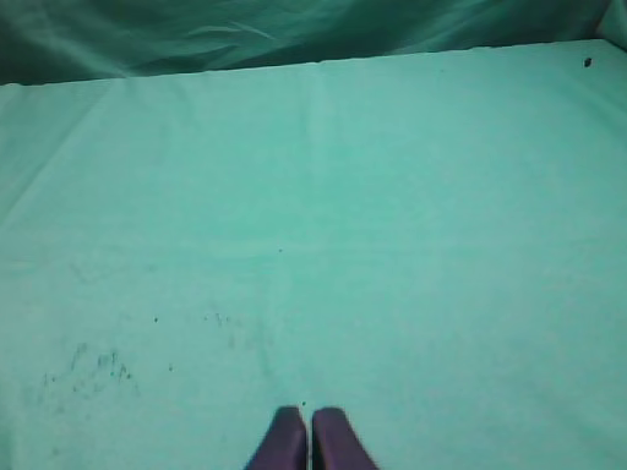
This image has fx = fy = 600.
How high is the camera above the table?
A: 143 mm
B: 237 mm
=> B
